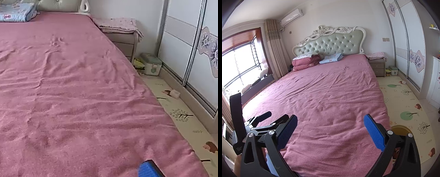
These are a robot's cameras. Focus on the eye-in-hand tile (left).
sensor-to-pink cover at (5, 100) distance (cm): 47
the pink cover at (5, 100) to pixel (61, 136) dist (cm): 20
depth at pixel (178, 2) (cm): 198
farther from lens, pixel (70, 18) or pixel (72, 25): pixel (70, 18)
